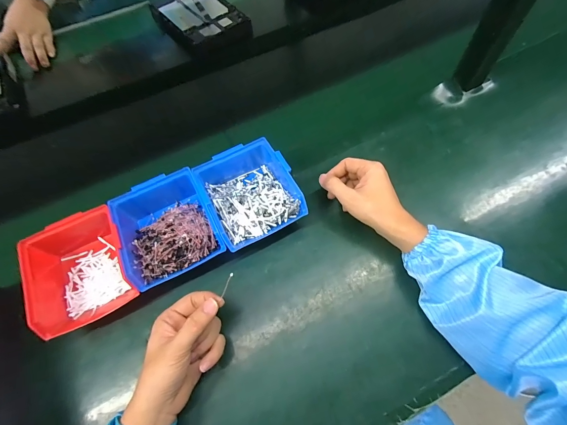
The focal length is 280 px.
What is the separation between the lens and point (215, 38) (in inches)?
24.64

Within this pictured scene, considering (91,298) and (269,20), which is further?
(269,20)

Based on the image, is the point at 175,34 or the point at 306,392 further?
the point at 175,34

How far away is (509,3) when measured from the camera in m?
0.40

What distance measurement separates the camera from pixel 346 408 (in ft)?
1.07

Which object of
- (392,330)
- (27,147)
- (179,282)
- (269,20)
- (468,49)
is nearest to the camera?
(392,330)

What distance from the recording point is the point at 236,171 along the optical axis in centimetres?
46.3

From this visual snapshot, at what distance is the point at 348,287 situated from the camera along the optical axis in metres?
0.39

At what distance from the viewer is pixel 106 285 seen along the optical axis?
38.7 cm

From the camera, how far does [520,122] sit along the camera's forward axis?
0.50 m

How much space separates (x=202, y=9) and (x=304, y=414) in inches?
32.76

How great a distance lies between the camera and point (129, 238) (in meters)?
0.38

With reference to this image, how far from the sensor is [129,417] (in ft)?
0.91

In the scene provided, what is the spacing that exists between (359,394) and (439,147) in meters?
0.41

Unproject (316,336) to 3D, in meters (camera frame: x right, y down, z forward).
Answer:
(0.042, 0.162, 0.364)

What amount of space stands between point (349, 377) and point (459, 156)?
0.39m

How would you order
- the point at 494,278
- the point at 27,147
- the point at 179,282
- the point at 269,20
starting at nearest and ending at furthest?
the point at 494,278 < the point at 179,282 < the point at 27,147 < the point at 269,20

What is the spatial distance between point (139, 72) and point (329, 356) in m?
1.02

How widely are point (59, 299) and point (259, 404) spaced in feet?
0.99

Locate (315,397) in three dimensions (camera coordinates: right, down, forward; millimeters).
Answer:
(38, 223, 337)

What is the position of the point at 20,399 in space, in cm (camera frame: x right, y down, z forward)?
(-29.3, 20.8, 31.0)

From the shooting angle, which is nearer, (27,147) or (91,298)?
(91,298)

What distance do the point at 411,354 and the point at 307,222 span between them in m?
0.22
